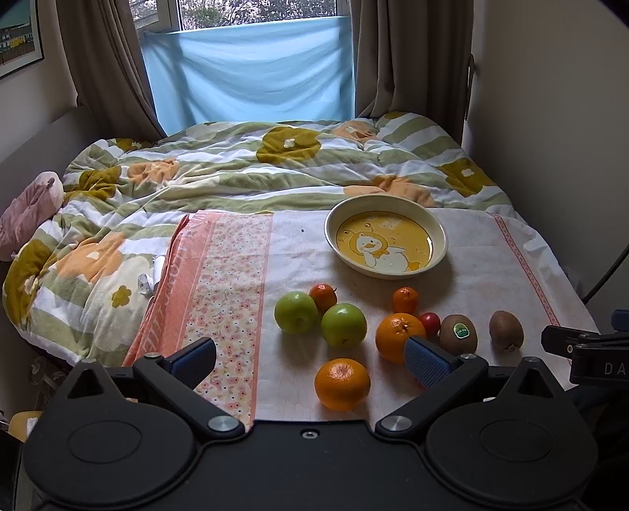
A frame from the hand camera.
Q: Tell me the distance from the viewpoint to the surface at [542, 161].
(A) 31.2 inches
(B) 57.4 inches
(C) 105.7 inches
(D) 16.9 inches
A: A
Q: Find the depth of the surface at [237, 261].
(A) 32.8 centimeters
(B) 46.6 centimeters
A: B
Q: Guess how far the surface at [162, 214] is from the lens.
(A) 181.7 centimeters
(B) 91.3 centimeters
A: B
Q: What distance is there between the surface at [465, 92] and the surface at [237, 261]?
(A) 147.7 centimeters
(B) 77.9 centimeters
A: A
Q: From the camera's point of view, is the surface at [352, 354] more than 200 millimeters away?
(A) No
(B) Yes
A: B
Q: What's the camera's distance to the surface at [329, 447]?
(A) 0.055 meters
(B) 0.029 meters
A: A
